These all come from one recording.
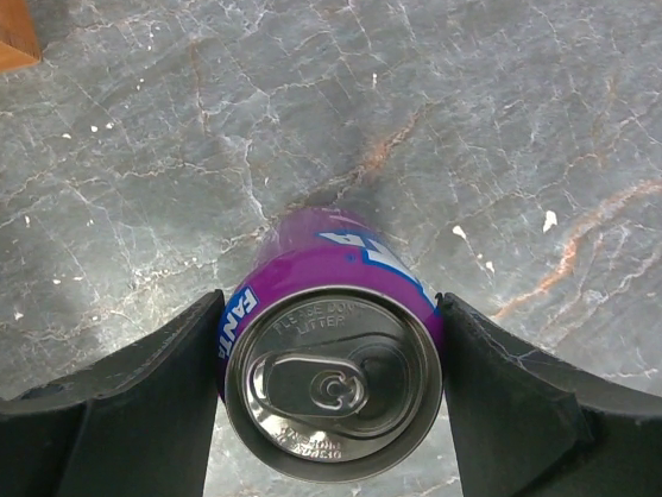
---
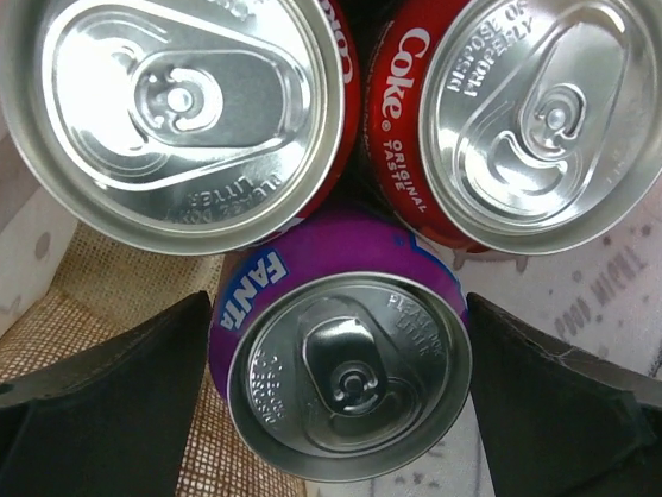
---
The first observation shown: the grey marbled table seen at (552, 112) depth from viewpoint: 22.7 cm
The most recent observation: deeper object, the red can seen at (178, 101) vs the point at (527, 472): the point at (527, 472)
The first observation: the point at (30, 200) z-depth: 22.4 cm
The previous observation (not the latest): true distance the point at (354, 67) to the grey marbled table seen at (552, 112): 10.0 cm
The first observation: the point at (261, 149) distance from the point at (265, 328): 13.3 cm
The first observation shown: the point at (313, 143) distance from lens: 22.5 cm
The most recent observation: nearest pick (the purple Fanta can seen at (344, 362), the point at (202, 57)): the point at (202, 57)
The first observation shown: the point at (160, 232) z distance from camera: 22.8 cm
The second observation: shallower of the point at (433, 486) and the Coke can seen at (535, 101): the Coke can seen at (535, 101)
